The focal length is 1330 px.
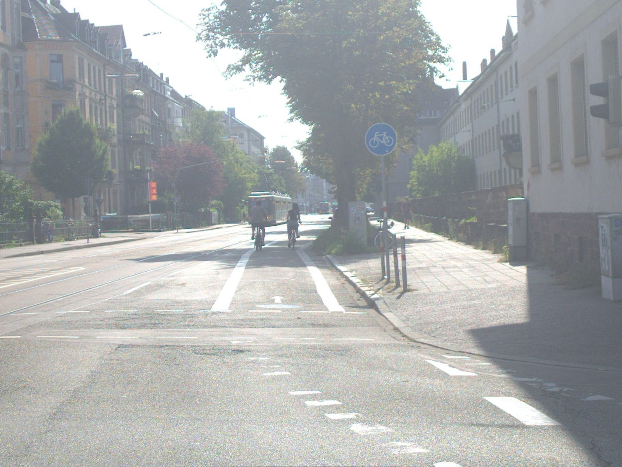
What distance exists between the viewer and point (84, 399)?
1051 centimetres

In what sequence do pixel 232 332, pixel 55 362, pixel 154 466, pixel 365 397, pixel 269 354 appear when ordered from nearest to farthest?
1. pixel 154 466
2. pixel 365 397
3. pixel 55 362
4. pixel 269 354
5. pixel 232 332

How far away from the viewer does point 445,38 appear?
55.4 metres

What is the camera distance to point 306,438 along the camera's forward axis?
8.51 meters

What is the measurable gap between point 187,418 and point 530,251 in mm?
19117

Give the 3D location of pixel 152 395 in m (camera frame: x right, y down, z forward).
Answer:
(-1.26, 1.28, 10.60)

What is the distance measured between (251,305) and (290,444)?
40.0 ft

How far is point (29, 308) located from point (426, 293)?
6250 mm

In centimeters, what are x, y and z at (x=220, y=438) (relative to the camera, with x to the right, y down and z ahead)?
(-58, 130, 848)

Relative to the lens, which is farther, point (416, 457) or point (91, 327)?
point (91, 327)

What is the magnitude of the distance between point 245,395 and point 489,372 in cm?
256

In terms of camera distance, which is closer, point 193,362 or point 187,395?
point 187,395

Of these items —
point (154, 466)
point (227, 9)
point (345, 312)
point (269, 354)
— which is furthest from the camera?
point (227, 9)

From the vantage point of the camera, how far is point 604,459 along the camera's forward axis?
7.65 meters

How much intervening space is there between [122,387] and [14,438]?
8.18 ft

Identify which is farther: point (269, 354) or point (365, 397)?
point (269, 354)

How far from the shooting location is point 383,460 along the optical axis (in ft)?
25.3

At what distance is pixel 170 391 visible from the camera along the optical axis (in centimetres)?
1088

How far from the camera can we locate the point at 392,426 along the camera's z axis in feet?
28.7

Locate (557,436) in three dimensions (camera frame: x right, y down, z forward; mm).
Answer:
(1549, 1267, 8391)

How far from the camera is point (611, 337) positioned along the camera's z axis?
14168 millimetres

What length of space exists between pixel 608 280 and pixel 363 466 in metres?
11.6

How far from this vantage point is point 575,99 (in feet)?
74.5
